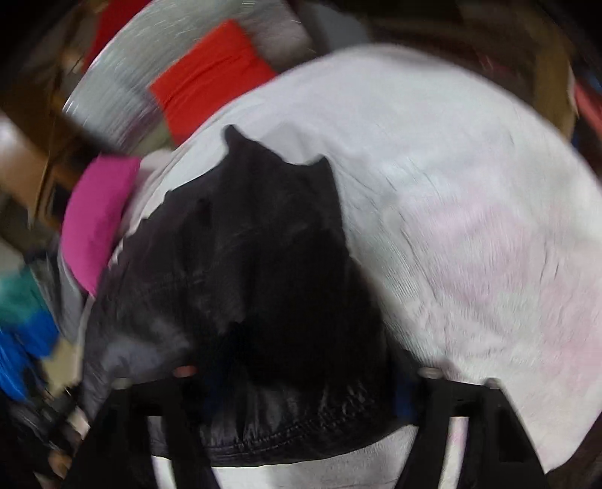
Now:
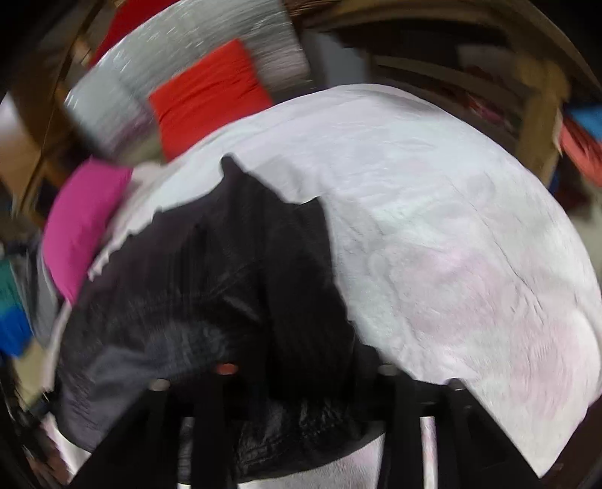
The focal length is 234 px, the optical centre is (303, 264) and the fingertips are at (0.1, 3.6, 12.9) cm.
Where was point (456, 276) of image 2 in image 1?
[478, 229]
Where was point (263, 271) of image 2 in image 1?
[263, 235]
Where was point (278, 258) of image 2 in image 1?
[280, 220]
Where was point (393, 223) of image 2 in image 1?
[406, 177]
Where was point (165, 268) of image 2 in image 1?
[169, 247]
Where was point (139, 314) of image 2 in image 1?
[144, 298]
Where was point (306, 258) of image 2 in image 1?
[312, 217]
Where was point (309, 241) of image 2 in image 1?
[315, 200]
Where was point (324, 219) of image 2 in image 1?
[332, 177]
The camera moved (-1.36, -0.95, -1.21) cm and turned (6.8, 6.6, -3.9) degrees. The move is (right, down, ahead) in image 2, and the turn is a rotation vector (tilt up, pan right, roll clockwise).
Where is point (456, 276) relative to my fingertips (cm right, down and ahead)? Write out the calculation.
Same point in image 1: (478, 229)
Lens distortion: too large to triangulate
Depth by eye ≈ 15.9 cm
Right of the camera ≈ 12.4 cm
Down from the camera ≈ 0.9 cm
Offset = (right, down, depth) - fingertips = (12.4, 0.9, 15.9) - (0.1, 3.6, 12.9) = (12.3, -2.7, 3.0) cm
If I closed now, would that point be between the fingertips? no
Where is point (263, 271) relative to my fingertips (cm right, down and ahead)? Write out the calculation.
Same point in image 1: (263, 235)
Lens distortion: small
Without the rotation = (263, 235) rotated by (-6.8, -6.6, 3.9) degrees = (236, 259)
Parallax in x = 236 - 263 = -27 px
Pixels from centre = 236 - 303 = -67 px
Depth = (focal length * move right - pixels from centre * move ahead) / parallax = (234 * (-1.36) - (-67) * (-1.21)) / (-27) = (-318.24 - 81.07) / (-27) = -399.31 / (-27) = 14.8 cm
Right of the camera = (x - centre x) * depth / focal length = (263 - 303) * 14.8 / 234 = -2.5 cm
Down from the camera = (y - centre y) * depth / focal length = (271 - 264) * 14.8 / 234 = 0.4 cm
Offset = (right, down, depth) - fingertips = (-2.5, 0.4, 14.8) - (0.1, 3.6, 12.9) = (-2.6, -3.2, 1.9) cm
If I closed now, would that point be between the fingertips? no
